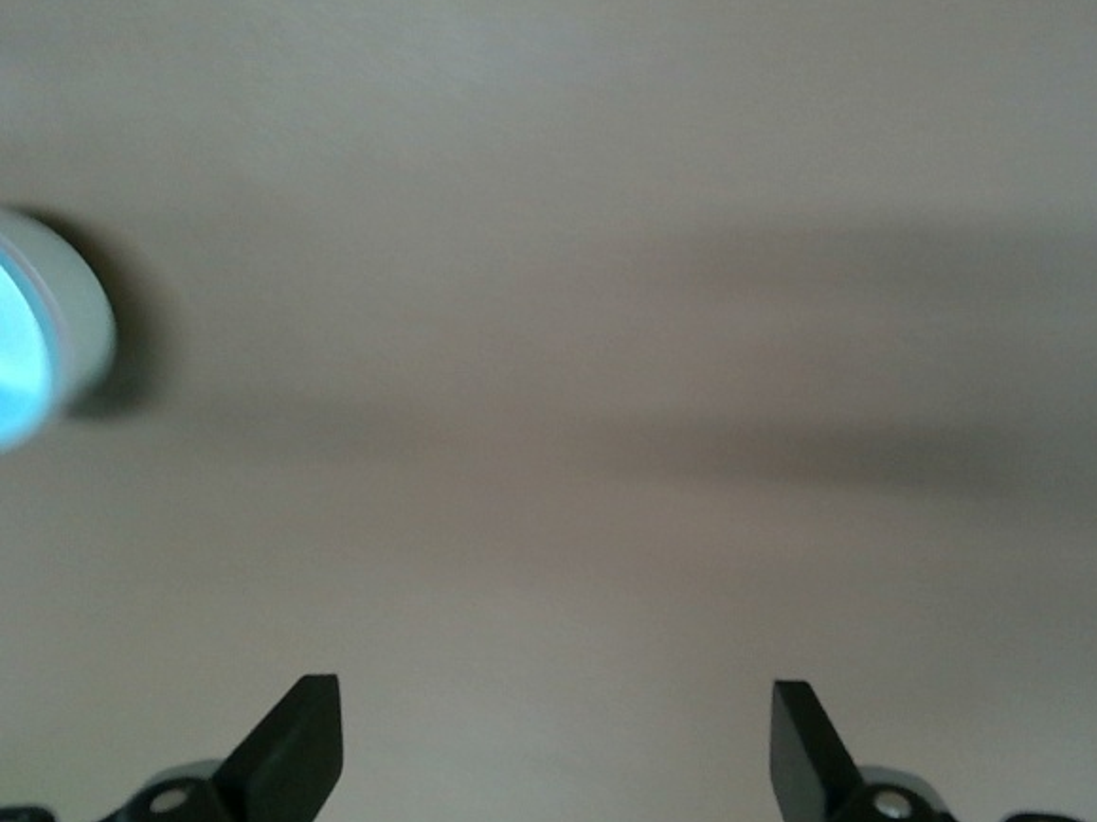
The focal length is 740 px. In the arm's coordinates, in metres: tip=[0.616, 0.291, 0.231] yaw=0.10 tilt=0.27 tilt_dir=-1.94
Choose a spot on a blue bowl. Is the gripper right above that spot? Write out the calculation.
Blue bowl: pixel (35, 330)
Going straight down, the gripper lands at: (642, 382)
Gap right in the image ≈ -0.289 m
Gap up in the image ≈ 0.036 m
Image right, in the arm's axes = (cos(yaw), sin(yaw)) = (cos(0.10), sin(0.10)) = (0.995, 0.100)
Image up, in the arm's axes = (-sin(yaw), cos(yaw)) = (-0.100, 0.995)
Move = gap right × image right + gap up × image up = -0.289 × (0.995, 0.100) + 0.036 × (-0.100, 0.995) = (-0.291, 0.007) m
New position = tip + move = (0.616, 0.291) + (-0.291, 0.007) = (0.325, 0.298) m
Distance to move = √((-0.291)² + 0.007²) = 0.291 m
Lined up (within 0.02 m)? 0.291 ≥ 0.02, so no
